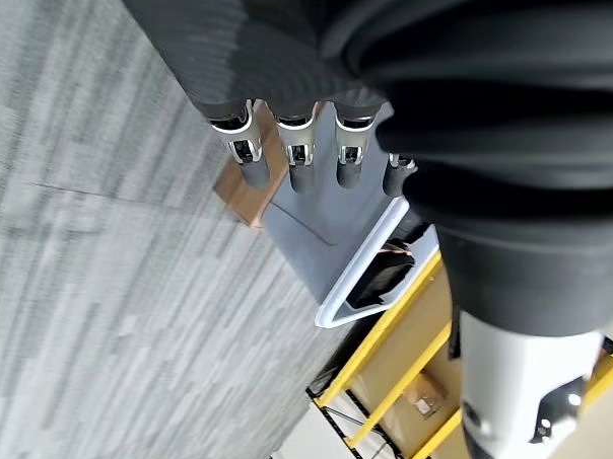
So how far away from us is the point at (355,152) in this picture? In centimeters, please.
In camera coordinates, the point at (355,152) has a depth of 16.2 cm.
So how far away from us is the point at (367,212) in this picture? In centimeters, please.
In camera coordinates, the point at (367,212) has a depth of 52.4 cm.
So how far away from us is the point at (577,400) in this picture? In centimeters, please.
In camera coordinates, the point at (577,400) has a depth of 8.1 cm.
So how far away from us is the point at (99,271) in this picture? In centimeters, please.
In camera coordinates, the point at (99,271) has a depth of 68.9 cm.
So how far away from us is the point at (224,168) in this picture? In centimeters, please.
In camera coordinates, the point at (224,168) has a depth of 75.3 cm.
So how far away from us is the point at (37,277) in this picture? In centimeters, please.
In camera coordinates, the point at (37,277) has a depth of 61.1 cm.
